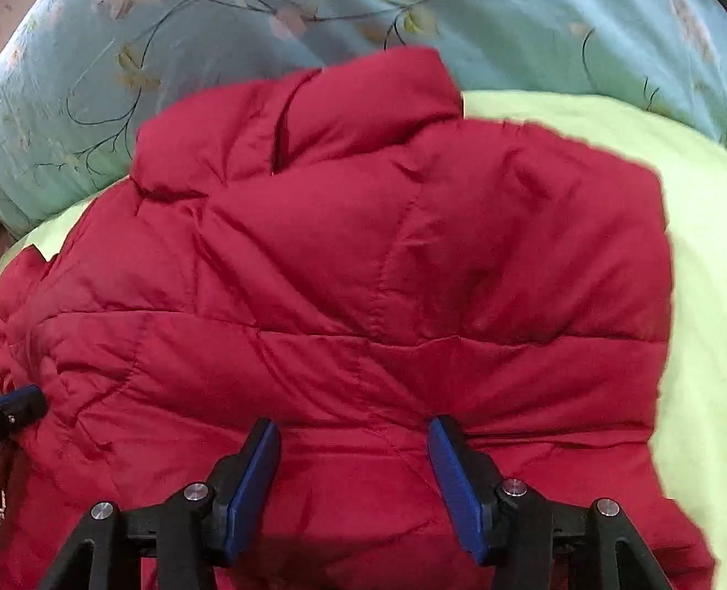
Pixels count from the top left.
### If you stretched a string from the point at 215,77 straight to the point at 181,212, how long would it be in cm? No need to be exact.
~16 centimetres

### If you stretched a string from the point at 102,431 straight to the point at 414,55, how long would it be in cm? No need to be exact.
~29 centimetres

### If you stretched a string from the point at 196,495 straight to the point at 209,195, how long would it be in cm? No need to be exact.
~19 centimetres

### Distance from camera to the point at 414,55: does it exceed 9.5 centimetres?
Yes

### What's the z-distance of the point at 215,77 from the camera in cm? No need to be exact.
~25 centimetres

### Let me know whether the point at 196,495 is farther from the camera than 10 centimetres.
No

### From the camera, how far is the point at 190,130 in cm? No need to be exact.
~21 centimetres

